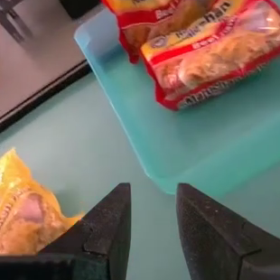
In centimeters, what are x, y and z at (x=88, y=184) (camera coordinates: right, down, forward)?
(-5.3, 4.5, 29.3)

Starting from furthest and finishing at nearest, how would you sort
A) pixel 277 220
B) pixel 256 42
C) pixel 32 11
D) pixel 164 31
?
pixel 32 11 > pixel 164 31 > pixel 256 42 > pixel 277 220

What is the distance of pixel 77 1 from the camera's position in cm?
243.6

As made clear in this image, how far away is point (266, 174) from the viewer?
0.742ft

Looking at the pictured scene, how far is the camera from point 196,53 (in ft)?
0.901

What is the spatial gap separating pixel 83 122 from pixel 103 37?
10.9 cm

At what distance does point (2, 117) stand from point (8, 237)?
222 millimetres

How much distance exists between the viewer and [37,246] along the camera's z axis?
0.799ft

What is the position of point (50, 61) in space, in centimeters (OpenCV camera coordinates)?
(-70.3, -61.6, 225.8)

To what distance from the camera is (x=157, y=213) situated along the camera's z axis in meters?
0.245

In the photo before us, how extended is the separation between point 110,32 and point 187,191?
308 mm

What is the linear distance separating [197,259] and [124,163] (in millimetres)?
208

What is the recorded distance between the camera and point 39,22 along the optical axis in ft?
9.162

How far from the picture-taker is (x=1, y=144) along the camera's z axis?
0.395 metres

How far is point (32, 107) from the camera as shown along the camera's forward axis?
0.404 meters

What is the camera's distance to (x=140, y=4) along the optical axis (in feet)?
1.079

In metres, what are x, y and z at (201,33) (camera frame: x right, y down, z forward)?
(0.060, -0.107, 0.296)

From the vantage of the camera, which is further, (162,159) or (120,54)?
(120,54)

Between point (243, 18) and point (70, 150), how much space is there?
223mm

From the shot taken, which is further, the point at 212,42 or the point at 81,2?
the point at 81,2

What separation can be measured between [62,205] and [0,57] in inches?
112.11

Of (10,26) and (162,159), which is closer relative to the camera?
(162,159)

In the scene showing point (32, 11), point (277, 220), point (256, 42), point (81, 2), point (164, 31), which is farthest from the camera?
point (32, 11)
